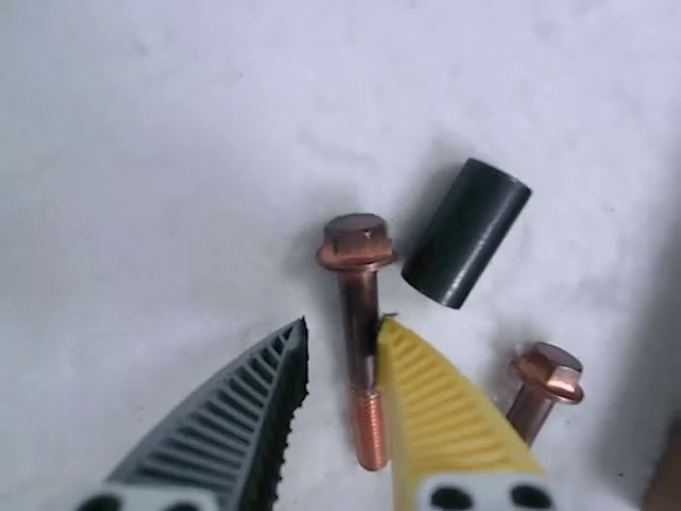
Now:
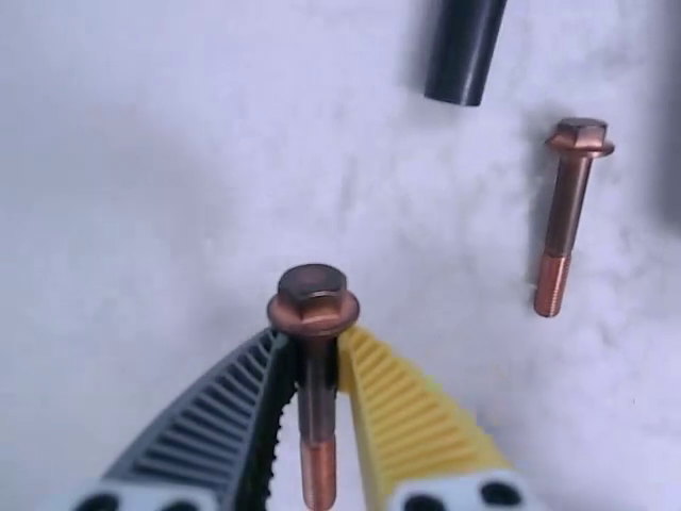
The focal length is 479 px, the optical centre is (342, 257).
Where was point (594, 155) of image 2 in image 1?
[560, 400]
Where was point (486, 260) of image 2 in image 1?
hidden
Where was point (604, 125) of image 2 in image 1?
[580, 368]
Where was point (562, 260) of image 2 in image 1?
hidden
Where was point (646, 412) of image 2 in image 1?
out of view
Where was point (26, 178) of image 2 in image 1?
out of view
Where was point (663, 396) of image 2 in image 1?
out of view
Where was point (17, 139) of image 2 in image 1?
out of view
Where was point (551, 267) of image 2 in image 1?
hidden
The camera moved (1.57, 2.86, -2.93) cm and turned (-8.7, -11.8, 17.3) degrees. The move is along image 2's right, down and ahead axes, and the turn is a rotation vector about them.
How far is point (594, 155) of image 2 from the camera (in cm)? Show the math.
Match in image 1: (560, 400)
Lens distortion: small
With the camera's turn undone = (560, 400) rotated by (8.7, 11.8, -17.3) degrees = (712, 244)
Parallax in x = 712 − 594 = 118 px
Pixels from centre = 712 − 342 = 370 px
Depth = (focal length × move right − pixels from centre × move ahead) ÷ parallax = (479 × 1.57 − 370 × (-2.93)) ÷ 118 = (752.03 − (-1084.1)) ÷ 118 = 1836.13 ÷ 118 = 15.6 cm
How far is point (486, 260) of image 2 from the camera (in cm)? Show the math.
Match in image 1: hidden, so can't triangulate
Depth ≈ 18.1 cm
